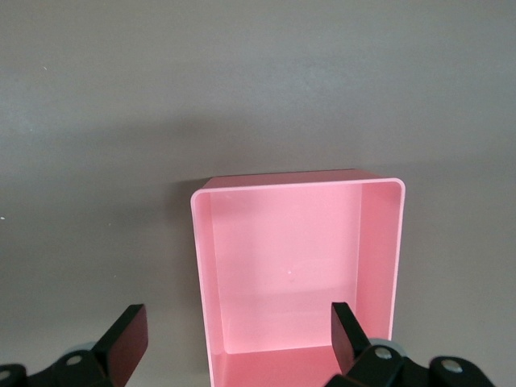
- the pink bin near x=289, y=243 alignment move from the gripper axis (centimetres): right 5.7 and down 4.9
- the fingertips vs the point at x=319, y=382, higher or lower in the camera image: higher
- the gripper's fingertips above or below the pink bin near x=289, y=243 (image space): below
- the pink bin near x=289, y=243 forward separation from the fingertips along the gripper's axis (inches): 11.8
